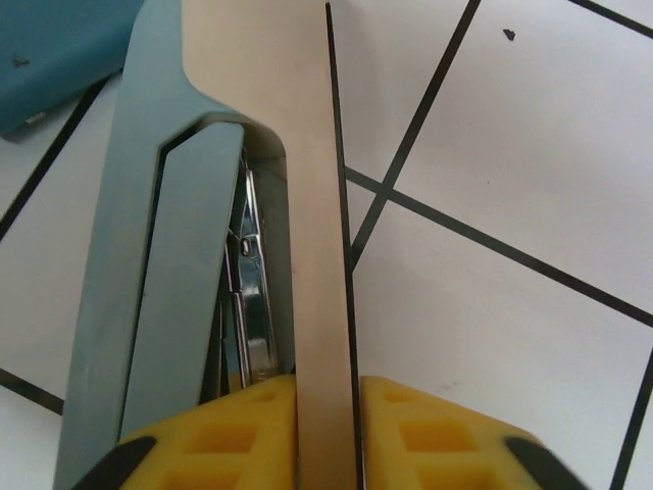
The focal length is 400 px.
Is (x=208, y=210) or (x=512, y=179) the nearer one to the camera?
(x=208, y=210)

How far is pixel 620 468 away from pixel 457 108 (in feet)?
0.400

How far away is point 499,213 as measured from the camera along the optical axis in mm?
131

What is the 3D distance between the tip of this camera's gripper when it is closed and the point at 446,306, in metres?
0.050

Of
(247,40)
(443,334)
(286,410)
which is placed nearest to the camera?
(286,410)

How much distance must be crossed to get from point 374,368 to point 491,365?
3.6 centimetres

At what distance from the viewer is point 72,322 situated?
0.117 meters

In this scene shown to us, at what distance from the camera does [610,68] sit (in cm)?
14.3

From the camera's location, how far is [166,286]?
8.8 cm

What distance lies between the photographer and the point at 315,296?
0.082 meters

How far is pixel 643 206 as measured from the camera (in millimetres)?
134

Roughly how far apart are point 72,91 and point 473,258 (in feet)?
0.439

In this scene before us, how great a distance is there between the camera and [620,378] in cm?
12.4

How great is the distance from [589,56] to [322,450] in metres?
0.158

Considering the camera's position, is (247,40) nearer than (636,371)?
Yes

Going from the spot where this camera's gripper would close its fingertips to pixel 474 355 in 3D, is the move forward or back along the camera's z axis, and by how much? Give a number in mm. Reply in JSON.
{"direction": "forward", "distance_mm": 29}

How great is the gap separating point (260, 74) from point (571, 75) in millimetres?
115

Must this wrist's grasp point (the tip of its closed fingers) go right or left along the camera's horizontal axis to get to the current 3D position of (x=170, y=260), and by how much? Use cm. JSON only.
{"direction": "left", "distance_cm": 3.5}

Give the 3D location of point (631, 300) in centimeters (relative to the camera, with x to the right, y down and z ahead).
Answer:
(9.9, 1.7, 12.8)

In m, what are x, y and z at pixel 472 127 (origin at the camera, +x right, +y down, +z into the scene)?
(0.050, -0.041, 0.136)

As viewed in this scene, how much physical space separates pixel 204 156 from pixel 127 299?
37 millimetres

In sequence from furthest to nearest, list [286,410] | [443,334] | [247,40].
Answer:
[443,334] → [247,40] → [286,410]

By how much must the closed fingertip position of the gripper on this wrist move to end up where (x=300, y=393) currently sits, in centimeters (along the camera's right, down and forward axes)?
(-0.6, -0.5, -1.4)

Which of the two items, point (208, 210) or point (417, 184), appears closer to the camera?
point (208, 210)

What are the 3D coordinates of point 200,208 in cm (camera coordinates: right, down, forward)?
(-2.7, -0.9, 8.9)

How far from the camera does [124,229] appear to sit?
0.092 m

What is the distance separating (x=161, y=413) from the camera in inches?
3.39
